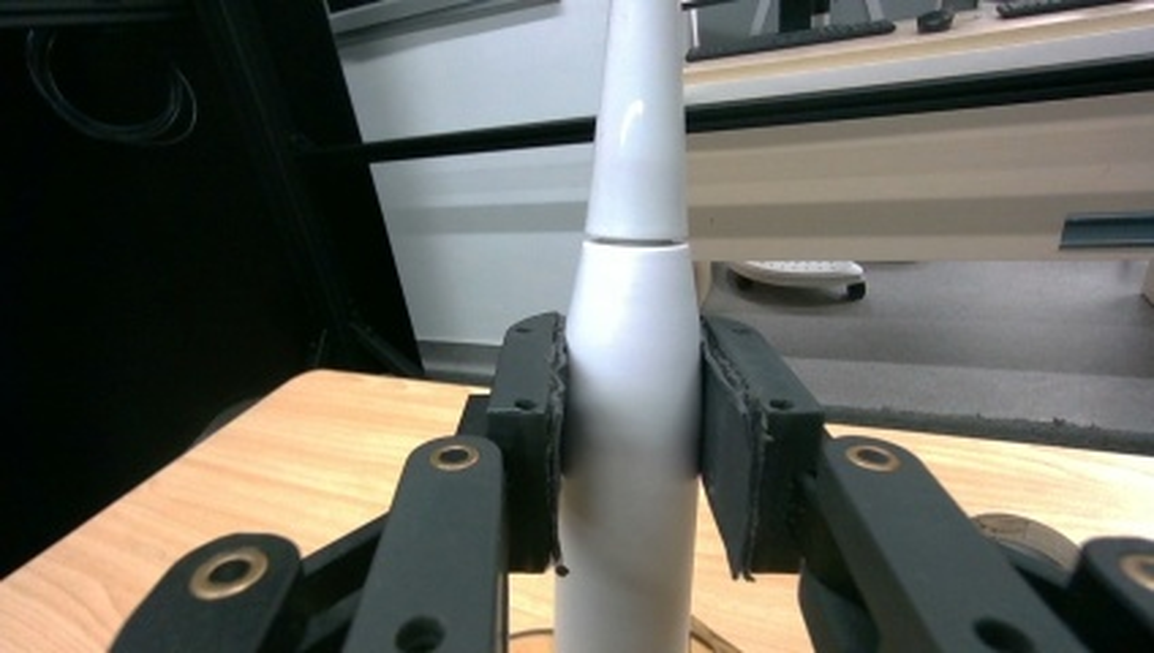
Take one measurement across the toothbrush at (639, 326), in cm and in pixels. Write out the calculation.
Actual size ~ 2.2 cm
Edge pixels: (567, 324), (698, 329)
Size in the image = sqrt((698 - 567)**2 + (329 - 324)**2) = 131 px
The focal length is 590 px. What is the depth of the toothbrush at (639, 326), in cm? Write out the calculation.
Depth = focal length * actual size / size in the image = 590 * 2.2 / 131 = 9.9 cm
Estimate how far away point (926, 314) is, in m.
1.510
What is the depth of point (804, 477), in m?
0.076
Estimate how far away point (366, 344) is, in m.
1.471
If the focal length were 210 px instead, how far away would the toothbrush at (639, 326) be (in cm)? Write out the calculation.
Depth = focal length * actual size / size in the image = 210 * 2.2 / 131 = 3.5 cm
